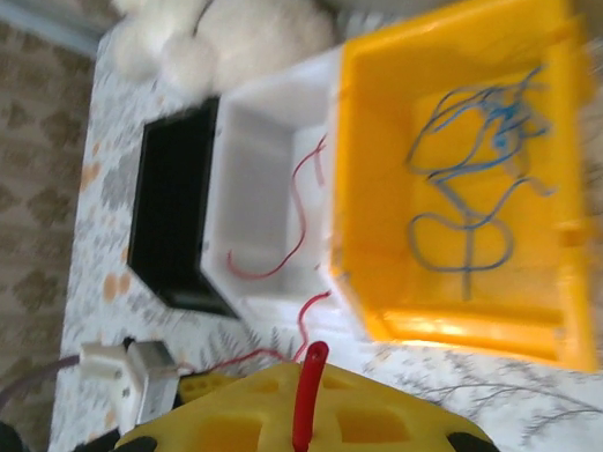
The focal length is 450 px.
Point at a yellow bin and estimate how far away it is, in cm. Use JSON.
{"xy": [526, 310], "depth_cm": 24.5}
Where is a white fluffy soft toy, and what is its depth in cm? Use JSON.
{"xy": [207, 32], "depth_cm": 34.2}
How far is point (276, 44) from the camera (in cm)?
32.3
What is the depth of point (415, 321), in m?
0.252
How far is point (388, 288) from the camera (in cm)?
27.5
